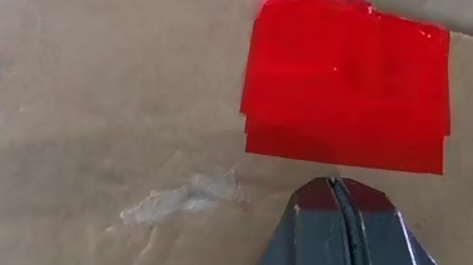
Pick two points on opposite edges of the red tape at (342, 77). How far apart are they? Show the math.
True span ~ 4.9 cm
Edge pixels: (247, 64), (448, 93)
Apparent span = sqrt((448 - 247)**2 + (93 - 64)**2) = 203 px
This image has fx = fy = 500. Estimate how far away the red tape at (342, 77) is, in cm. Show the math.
Distance = focal length * true span / apparent span = 500 * 4.9 / 203 = 12.1 cm
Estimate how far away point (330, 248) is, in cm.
7.0
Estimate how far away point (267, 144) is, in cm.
10.7
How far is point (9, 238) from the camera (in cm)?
9.0
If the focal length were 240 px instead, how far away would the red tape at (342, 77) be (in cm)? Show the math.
Distance = focal length * true span / apparent span = 240 * 4.9 / 203 = 5.8 cm
